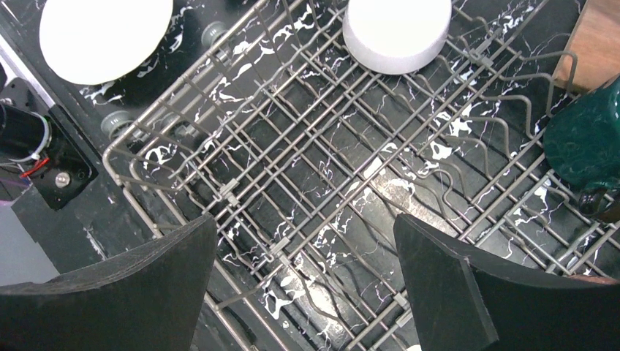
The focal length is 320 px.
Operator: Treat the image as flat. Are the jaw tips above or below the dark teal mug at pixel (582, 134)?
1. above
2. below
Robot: 2
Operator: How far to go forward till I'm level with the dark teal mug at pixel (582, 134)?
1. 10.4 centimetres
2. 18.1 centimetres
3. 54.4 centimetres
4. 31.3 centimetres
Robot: 1
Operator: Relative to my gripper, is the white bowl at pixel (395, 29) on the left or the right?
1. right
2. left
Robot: 1
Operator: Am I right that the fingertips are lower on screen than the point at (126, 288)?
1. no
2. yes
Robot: 1
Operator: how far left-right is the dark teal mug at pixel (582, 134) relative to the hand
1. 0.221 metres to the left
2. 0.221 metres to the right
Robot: 2
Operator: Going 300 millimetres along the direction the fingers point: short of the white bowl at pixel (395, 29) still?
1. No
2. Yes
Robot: 1
